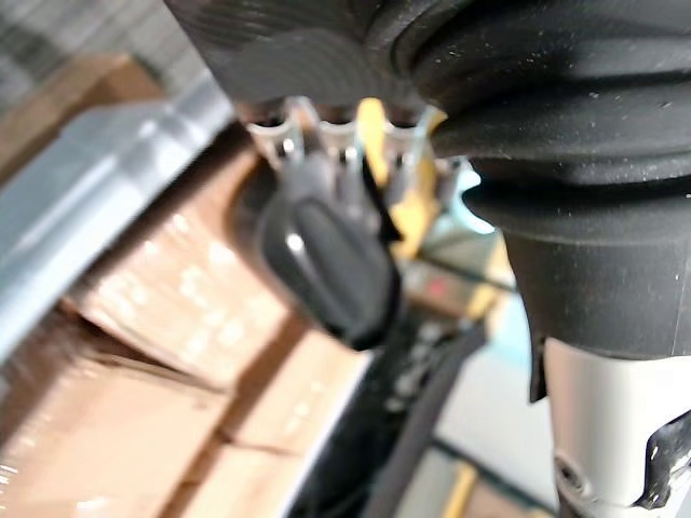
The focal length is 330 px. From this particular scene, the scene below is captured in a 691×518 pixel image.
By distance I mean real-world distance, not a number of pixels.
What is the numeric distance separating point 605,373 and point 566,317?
0.051 feet

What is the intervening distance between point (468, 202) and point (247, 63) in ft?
0.207

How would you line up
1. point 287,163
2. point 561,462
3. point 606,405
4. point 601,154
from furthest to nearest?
point 287,163 → point 561,462 → point 606,405 → point 601,154

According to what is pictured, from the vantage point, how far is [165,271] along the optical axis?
8.72 inches

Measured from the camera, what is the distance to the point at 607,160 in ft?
0.168

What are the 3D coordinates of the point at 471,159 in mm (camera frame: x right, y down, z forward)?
(25, -24, 70)

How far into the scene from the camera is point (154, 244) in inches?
8.35

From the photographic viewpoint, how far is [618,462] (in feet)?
0.312

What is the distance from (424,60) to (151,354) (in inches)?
9.98

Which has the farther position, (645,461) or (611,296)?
(645,461)

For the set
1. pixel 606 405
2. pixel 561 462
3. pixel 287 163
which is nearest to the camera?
pixel 606 405

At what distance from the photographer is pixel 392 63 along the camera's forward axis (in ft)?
0.225

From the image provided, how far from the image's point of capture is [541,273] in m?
0.071

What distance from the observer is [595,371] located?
2.93 inches

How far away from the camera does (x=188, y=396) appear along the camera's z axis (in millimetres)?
266

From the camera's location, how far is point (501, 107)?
0.178 ft

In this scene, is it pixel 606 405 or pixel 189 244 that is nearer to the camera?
pixel 606 405

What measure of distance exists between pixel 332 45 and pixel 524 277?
0.067 meters

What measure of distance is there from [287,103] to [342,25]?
0.170 ft

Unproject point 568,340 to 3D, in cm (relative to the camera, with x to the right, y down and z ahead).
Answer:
(4.9, 1.6, 7.5)

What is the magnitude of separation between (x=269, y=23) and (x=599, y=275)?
3.33 inches

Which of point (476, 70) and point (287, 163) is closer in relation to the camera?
point (476, 70)

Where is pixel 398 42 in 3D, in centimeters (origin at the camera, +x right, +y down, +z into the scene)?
(0.8, -4.3, 6.2)
